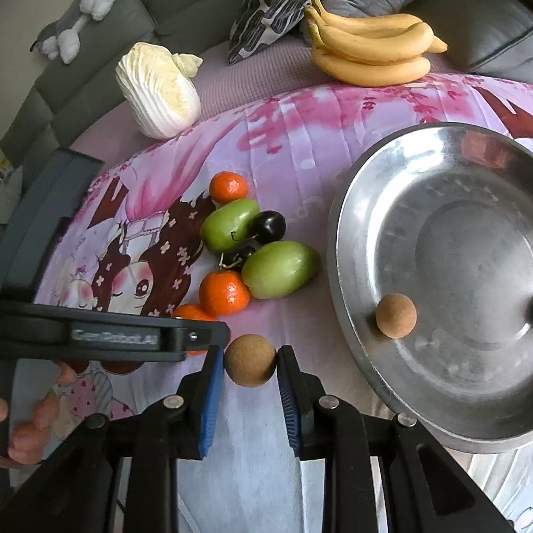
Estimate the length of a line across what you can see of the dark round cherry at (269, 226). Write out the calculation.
Actual size ≈ 2.9 cm
Opposite edges: (250, 231), (285, 222)
Apparent size = √((285 - 250)² + (231 - 222)²) = 36 px
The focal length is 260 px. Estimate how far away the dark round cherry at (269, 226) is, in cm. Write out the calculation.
Depth = focal length · actual size / apparent size = 260 · 2.9 / 36 = 20.9 cm
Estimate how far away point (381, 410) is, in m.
0.13
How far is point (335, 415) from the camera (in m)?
0.07
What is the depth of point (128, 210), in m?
0.33
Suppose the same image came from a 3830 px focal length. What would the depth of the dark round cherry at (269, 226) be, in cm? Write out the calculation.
Depth = focal length · actual size / apparent size = 3830 · 2.9 / 36 = 308.5 cm
